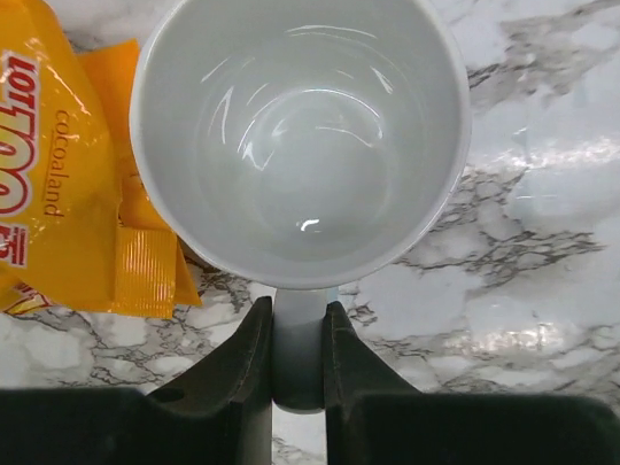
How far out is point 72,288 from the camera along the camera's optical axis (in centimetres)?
19.1

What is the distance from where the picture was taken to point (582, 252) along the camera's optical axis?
0.23 m

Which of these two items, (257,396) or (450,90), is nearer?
(257,396)

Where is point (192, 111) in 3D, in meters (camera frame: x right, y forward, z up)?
(-0.037, 0.144, 0.038)

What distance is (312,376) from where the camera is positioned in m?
0.12

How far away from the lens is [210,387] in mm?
78

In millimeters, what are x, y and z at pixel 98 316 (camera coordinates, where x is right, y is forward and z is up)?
(-117, 249, -47)

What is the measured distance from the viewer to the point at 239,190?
156mm

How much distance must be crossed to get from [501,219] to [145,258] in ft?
0.57

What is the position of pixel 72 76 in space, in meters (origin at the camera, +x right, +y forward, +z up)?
(-0.094, 0.184, 0.062)

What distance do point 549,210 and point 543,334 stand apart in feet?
0.22

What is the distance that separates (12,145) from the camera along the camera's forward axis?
180 millimetres

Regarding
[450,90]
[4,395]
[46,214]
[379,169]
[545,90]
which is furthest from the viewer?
[545,90]

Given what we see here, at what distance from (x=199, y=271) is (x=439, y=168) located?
15.8 centimetres

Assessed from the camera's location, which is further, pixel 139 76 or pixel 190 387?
pixel 139 76

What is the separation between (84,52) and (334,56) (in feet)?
0.52

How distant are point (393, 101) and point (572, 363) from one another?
0.19 m

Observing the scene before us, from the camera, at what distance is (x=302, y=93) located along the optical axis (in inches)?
5.99

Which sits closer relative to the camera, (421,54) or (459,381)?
(421,54)

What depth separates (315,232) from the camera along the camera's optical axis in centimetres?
15.7

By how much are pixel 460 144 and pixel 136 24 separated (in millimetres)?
192

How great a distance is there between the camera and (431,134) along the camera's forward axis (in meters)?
0.13

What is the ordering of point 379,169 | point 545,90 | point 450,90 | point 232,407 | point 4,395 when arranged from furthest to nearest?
point 545,90
point 379,169
point 450,90
point 232,407
point 4,395
